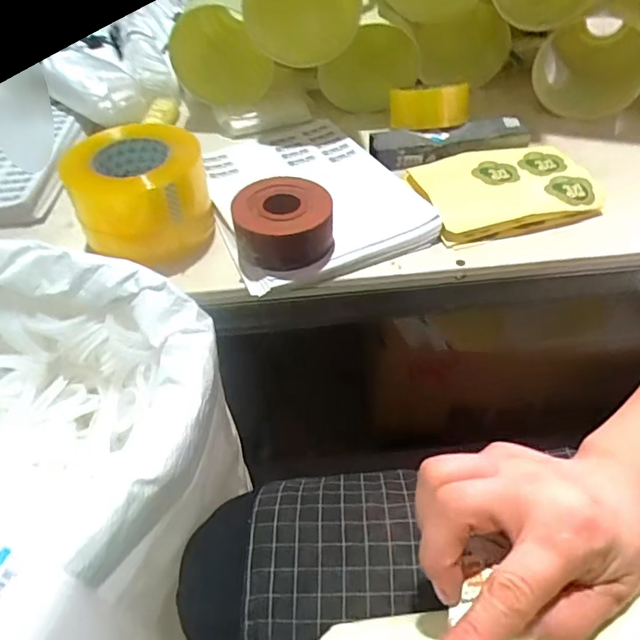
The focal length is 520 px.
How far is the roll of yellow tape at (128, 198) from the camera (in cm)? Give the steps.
Edge pixels: (63, 184), (207, 184)
Physical size: about 15.4 cm
Apparent size = 207 - 63 = 144 px
Distance = focal length * physical size / apparent size = 520 * 15.4 / 144 = 55.6 cm
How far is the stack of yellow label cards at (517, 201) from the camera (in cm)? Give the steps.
Edge pixels: (431, 204), (592, 177)
Physical size: about 18.9 cm
Apparent size = sqrt((592 - 431)^2 + (204 - 177)^2) = 163 px
Distance = focal length * physical size / apparent size = 520 * 18.9 / 163 = 60.3 cm
